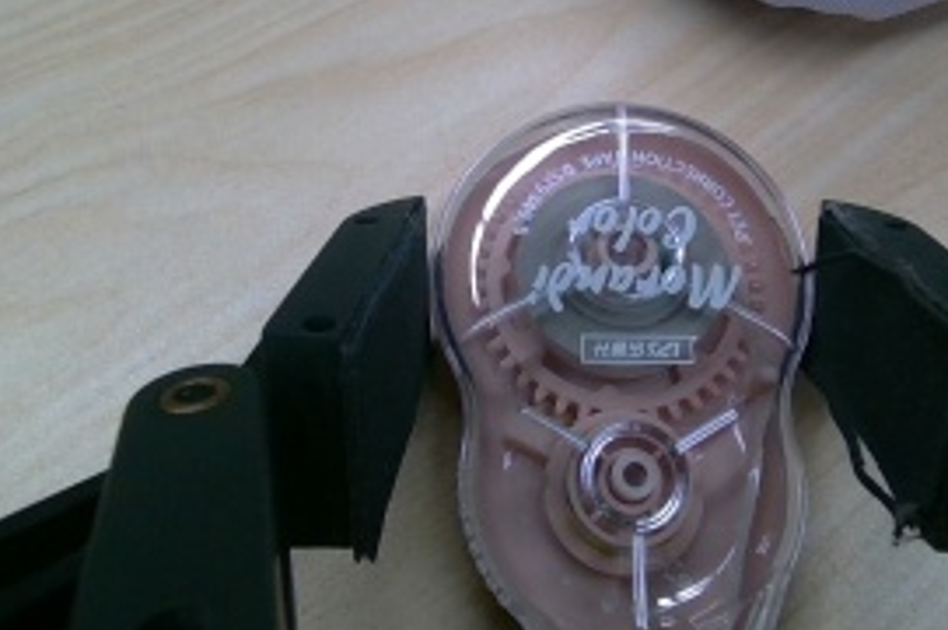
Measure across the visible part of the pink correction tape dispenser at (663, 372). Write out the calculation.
True size ≈ 3.8 cm
Edge pixels: (456, 372), (792, 372)
Apparent size = 792 - 456 = 336 px
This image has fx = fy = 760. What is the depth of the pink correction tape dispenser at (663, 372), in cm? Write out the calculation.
Distance from the camera = focal length × true size / apparent size = 760 × 3.8 / 336 = 8.6 cm
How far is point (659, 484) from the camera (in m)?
0.077
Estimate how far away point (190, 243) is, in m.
0.118
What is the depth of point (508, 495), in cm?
8.1
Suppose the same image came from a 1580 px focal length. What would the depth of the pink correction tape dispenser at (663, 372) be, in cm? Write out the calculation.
Distance from the camera = focal length × true size / apparent size = 1580 × 3.8 / 336 = 17.9 cm
